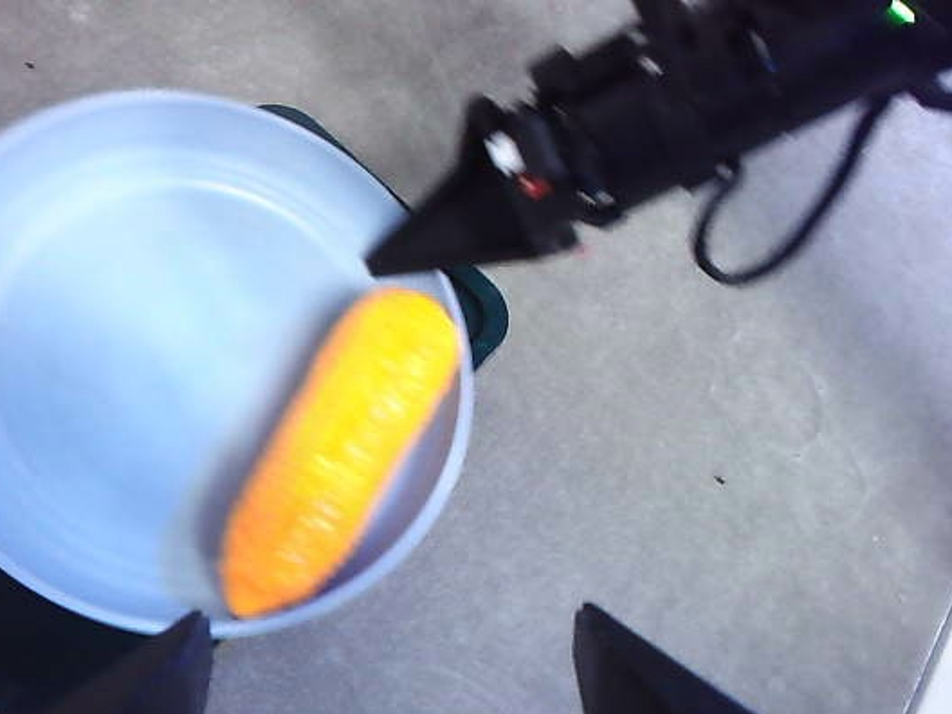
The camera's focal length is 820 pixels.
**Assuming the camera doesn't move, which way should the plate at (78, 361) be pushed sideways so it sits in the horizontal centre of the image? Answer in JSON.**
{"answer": "right"}

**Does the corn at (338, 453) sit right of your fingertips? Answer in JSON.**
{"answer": false}

